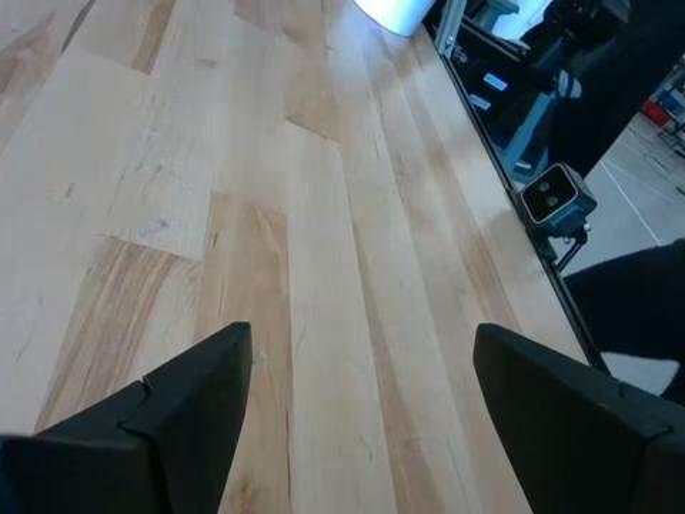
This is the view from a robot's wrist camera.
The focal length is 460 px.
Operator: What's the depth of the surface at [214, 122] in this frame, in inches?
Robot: 10.7 inches
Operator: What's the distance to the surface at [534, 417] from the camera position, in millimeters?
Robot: 84 millimeters
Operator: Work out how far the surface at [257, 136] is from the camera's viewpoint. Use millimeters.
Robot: 285 millimeters
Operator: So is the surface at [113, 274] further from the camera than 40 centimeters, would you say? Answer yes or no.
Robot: no
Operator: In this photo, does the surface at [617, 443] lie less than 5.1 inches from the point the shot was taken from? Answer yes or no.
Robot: yes
